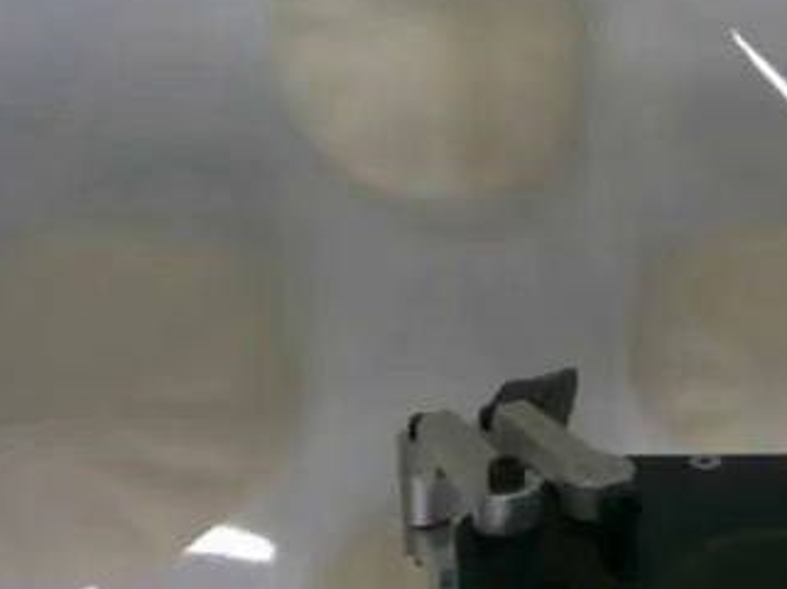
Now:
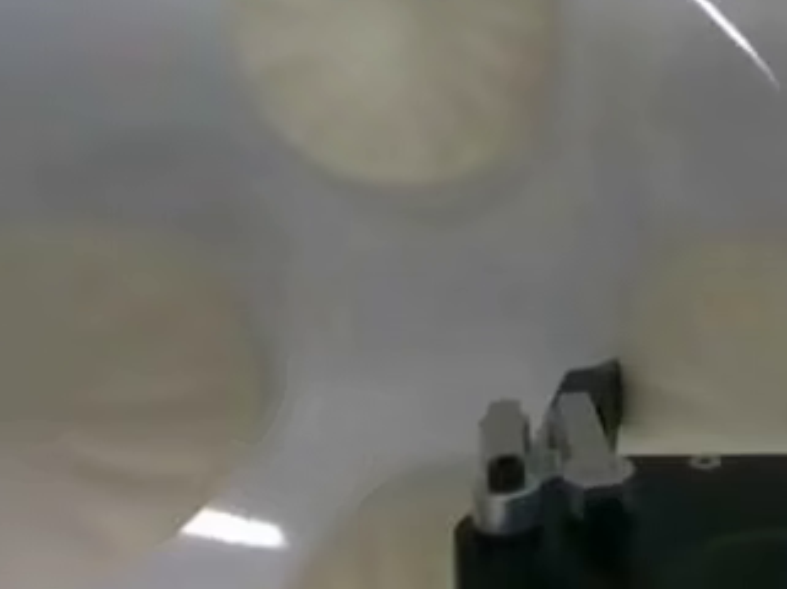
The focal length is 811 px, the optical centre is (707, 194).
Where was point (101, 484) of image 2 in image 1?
[158, 453]
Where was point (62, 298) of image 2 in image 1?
[128, 275]
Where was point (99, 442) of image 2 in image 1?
[157, 413]
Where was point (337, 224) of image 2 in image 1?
[382, 214]
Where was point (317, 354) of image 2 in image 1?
[361, 336]
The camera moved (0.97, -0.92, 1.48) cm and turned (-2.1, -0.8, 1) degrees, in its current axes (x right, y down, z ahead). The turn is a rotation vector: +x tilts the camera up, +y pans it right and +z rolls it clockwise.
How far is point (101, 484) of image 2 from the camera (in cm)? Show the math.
Match in image 1: (158, 453)
Lens distortion: too large to triangulate
Depth by eye: about 22.2 cm
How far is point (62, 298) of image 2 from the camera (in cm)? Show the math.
Match in image 1: (128, 275)
Lens distortion: too large to triangulate
Depth by eye: about 22.2 cm
